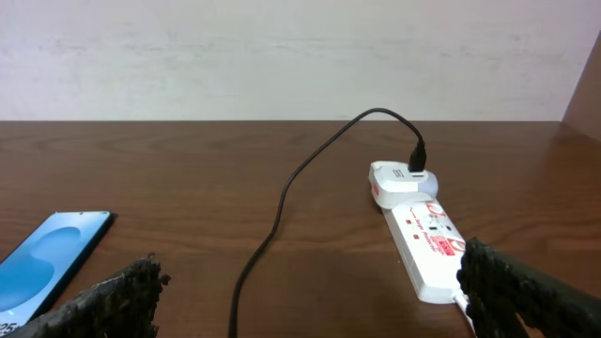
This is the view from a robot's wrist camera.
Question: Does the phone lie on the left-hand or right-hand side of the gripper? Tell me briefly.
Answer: Left.

